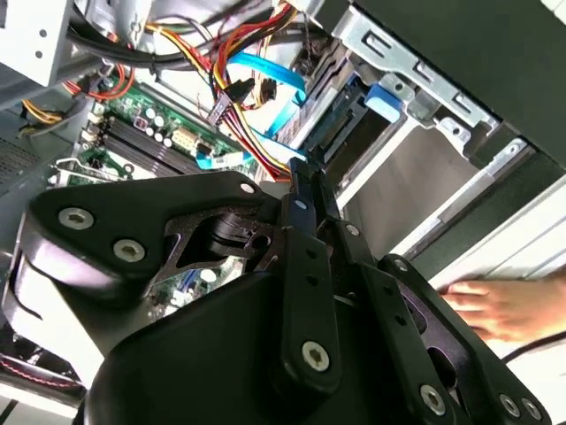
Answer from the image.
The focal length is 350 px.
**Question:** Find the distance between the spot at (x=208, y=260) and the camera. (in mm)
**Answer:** 114

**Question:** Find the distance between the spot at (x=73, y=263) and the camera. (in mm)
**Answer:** 66

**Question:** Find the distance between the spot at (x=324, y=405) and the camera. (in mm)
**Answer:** 65

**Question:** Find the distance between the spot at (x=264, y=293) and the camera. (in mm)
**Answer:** 84

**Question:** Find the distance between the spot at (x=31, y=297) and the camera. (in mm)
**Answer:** 75

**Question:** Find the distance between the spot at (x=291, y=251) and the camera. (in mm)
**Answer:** 92

